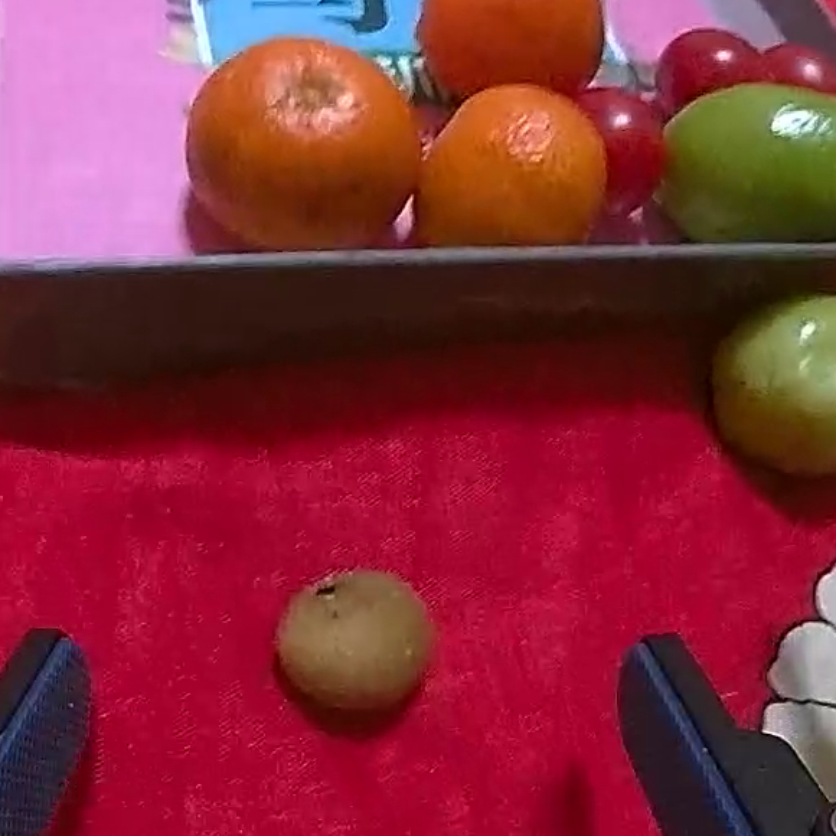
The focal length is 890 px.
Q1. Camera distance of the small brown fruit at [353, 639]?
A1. 0.129 m

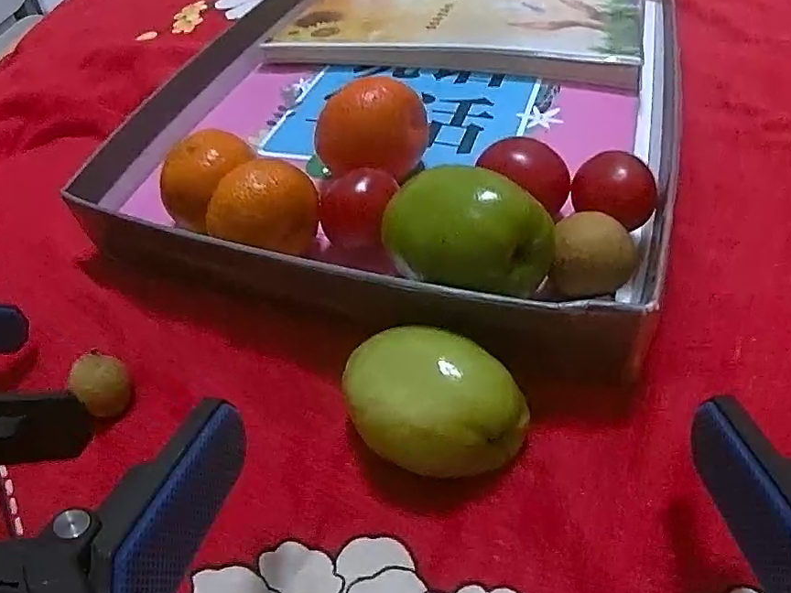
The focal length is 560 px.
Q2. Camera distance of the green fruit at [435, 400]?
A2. 0.131 m

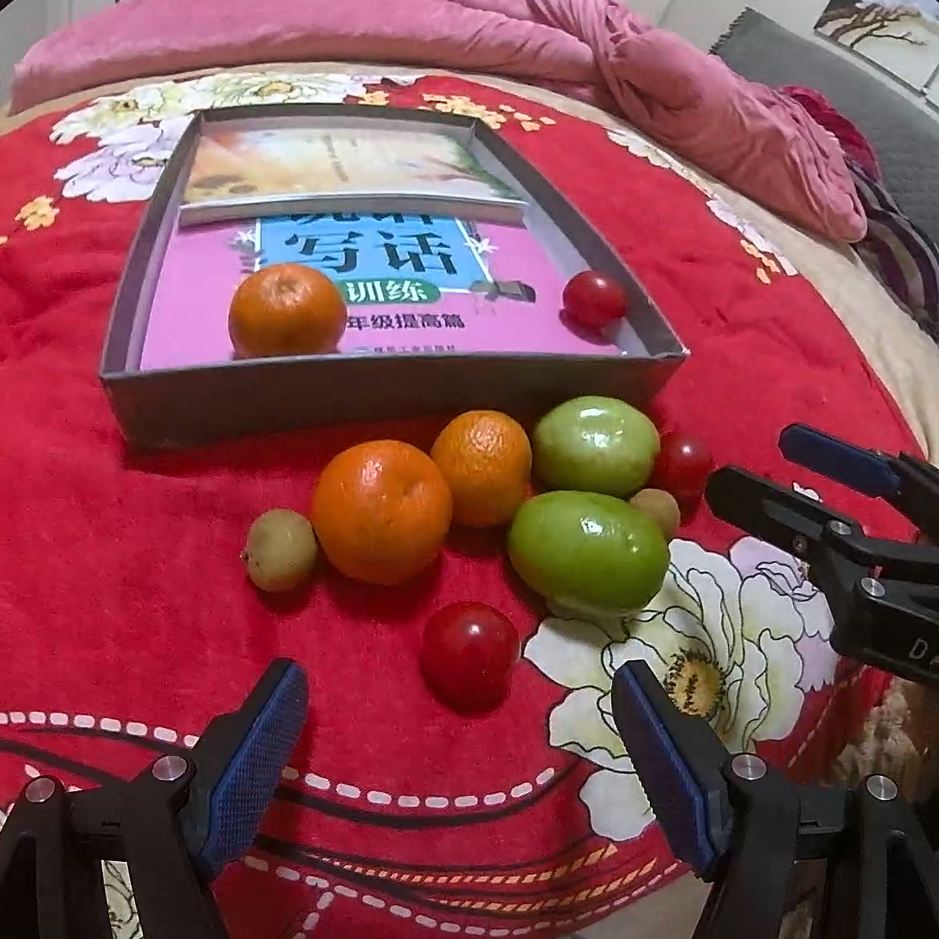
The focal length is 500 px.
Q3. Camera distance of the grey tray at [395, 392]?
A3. 0.160 m

